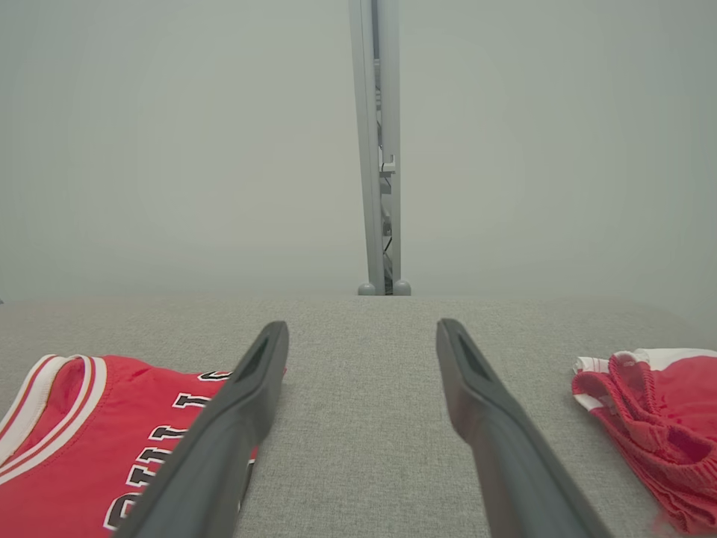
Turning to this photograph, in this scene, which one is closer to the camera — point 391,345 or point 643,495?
point 643,495

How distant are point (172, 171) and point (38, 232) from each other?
15.04 inches

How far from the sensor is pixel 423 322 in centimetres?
42.1

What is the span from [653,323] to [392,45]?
1.829 feet

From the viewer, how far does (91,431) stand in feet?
0.85

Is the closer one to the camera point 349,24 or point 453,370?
point 453,370

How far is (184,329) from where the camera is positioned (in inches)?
17.12

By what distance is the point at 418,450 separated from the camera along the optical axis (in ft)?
0.86

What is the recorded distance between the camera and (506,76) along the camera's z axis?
0.62 metres

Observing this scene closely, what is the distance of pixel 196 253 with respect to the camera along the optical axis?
80.8cm

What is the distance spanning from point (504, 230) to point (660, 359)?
0.45 metres

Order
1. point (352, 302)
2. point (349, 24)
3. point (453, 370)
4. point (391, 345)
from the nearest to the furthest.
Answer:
point (453, 370)
point (391, 345)
point (352, 302)
point (349, 24)

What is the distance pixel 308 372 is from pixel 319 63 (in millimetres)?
540

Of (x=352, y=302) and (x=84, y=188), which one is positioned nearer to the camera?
(x=352, y=302)

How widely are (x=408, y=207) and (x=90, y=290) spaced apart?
0.77m

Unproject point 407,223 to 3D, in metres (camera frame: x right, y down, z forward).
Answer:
(0.097, -0.092, 0.745)

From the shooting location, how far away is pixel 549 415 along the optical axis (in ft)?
0.94

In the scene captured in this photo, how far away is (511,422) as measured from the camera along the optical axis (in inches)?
2.86

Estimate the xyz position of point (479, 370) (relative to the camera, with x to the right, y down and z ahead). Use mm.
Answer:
(29, 25, 88)

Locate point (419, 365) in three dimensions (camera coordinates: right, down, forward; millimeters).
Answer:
(58, 93, 350)

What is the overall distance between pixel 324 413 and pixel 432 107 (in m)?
0.56

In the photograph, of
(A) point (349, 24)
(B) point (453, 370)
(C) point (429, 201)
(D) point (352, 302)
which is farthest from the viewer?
(C) point (429, 201)

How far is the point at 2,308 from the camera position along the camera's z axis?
1.894 ft
